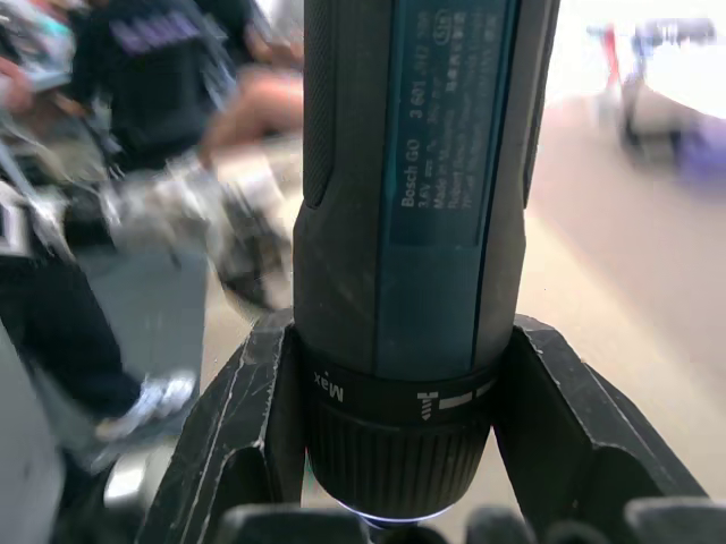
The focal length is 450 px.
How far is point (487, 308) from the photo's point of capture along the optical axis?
0.216 feet

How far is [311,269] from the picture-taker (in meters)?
0.067

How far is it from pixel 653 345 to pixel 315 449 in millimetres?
347

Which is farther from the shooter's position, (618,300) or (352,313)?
(618,300)

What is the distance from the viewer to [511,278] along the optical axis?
0.222 feet

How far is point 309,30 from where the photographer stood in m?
0.062

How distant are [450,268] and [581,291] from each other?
384 millimetres

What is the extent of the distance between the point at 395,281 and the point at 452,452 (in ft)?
0.110

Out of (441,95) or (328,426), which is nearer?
(441,95)

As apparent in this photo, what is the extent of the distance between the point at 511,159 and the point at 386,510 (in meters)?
0.063

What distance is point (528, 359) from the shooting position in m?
0.071

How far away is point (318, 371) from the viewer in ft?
0.235

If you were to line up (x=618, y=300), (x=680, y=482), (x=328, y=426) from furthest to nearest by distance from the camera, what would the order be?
(x=618, y=300), (x=328, y=426), (x=680, y=482)

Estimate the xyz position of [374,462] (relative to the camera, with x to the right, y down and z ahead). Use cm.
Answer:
(0.2, 3.2, 7.4)

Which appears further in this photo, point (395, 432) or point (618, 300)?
point (618, 300)

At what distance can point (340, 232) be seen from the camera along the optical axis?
62 mm

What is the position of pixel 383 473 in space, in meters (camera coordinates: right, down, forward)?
(0.003, 0.035, 0.075)

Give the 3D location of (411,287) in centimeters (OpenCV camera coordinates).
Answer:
(0.6, 0.3, 6.1)

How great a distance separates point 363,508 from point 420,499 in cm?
1.1

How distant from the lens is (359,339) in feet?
0.212

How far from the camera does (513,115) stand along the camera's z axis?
0.058 metres

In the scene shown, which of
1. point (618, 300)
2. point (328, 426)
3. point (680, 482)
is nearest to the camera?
point (680, 482)
